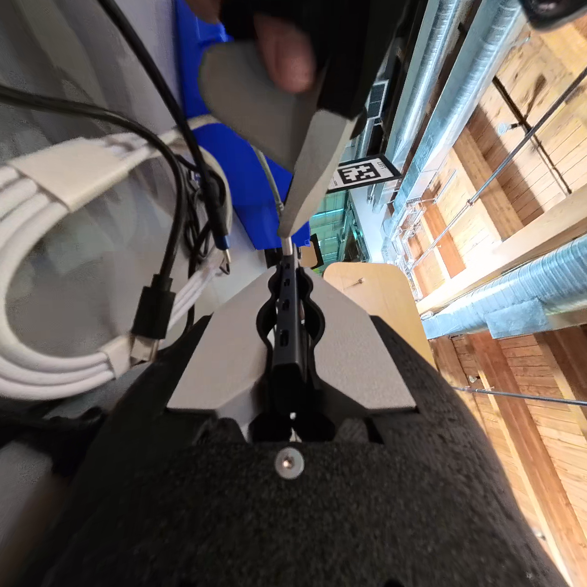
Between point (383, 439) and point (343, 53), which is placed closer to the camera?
point (383, 439)

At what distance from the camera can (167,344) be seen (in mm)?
124

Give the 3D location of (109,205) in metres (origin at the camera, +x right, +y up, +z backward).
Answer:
(-0.078, 0.037, -0.104)

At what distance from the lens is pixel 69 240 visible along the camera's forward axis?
3.22 inches

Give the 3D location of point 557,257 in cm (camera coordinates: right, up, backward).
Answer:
(194.5, 26.2, -181.4)

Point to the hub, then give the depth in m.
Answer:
[286,343], 0.080 m

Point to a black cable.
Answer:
(152,314)

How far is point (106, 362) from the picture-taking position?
74 millimetres

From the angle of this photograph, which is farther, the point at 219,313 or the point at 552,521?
the point at 552,521

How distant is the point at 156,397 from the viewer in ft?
0.217

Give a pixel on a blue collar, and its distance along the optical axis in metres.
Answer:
(222, 244), 0.113 metres

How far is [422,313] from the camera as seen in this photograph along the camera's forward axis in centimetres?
475.1

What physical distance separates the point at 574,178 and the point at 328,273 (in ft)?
10.960

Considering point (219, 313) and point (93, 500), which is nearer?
point (93, 500)

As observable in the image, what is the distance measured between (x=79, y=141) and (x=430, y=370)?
12.2 centimetres

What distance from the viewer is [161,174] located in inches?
6.17

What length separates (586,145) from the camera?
217.9 cm

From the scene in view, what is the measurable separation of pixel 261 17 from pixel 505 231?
3.881 m

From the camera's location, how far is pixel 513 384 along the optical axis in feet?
11.654

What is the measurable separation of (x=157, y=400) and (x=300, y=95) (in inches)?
4.36
